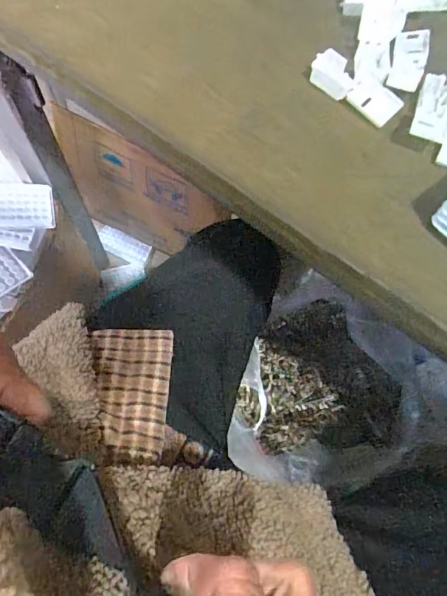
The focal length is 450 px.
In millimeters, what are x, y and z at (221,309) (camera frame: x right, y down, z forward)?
(-2, 11, 444)

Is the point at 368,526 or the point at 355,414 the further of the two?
the point at 355,414

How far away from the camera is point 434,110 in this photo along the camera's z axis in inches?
9.93

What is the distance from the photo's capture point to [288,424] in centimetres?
74.0

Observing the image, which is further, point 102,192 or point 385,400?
point 102,192

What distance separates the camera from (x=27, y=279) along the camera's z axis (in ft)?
2.20

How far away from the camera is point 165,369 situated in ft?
1.15

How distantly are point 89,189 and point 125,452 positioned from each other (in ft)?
2.57

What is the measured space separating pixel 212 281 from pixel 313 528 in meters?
0.23

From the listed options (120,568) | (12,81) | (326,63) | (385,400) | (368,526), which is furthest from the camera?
(385,400)

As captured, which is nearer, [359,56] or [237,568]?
[237,568]

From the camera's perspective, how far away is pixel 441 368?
70.4 cm

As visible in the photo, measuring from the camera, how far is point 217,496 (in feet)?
0.94

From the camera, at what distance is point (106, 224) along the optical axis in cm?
103.2

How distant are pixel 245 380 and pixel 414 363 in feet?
0.90

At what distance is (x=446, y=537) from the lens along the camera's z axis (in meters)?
0.63

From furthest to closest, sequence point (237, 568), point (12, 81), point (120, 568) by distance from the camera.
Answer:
point (12, 81) → point (120, 568) → point (237, 568)

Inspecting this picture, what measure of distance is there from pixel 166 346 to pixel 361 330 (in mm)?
451

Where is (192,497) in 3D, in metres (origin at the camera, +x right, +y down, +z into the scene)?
(-0.019, 0.123, 0.275)

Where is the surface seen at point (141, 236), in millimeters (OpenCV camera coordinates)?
(-186, -139, 1007)

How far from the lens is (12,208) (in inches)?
26.85

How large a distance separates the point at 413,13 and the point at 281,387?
566 mm

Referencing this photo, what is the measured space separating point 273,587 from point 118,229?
0.92 m
